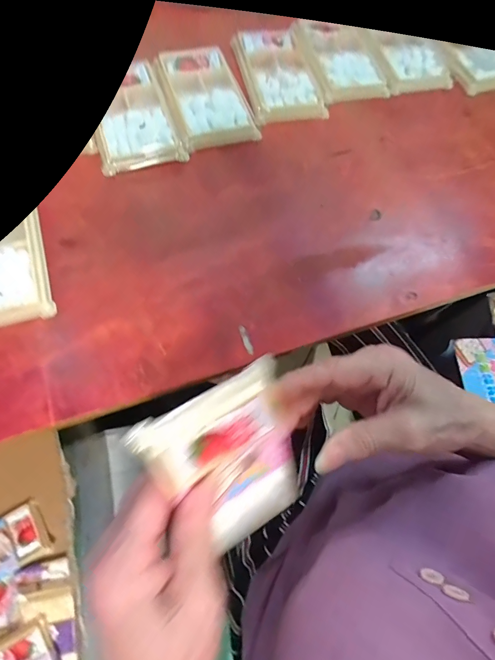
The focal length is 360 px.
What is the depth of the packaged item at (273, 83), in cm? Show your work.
Endpoints: (263, 29), (294, 120)
Physical span ≈ 10.5 cm
Apparent span = √((294 − 263)² + (120 − 29)²) = 96 px
Depth = focal length × physical span ÷ apparent span = 360 × 10.5 ÷ 96 = 39.4 cm
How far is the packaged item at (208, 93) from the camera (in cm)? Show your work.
Endpoints: (187, 49), (225, 145)
Physical span ≈ 10.8 cm
Apparent span = √((225 − 187)² + (145 − 49)²) = 103 px
Depth = focal length × physical span ÷ apparent span = 360 × 10.8 ÷ 103 = 37.7 cm
